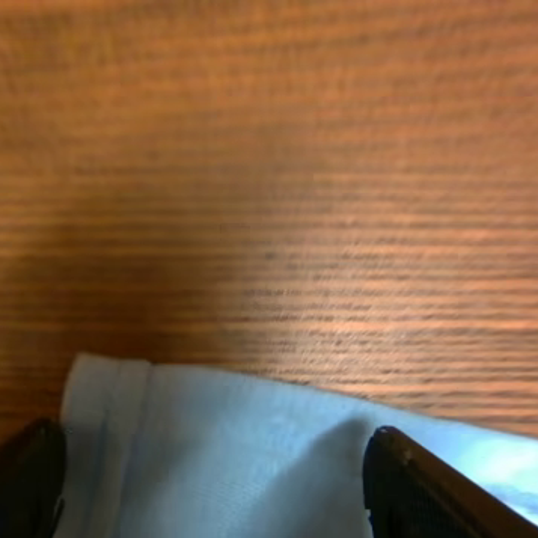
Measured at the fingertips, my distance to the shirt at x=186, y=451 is 1.1 centimeters.
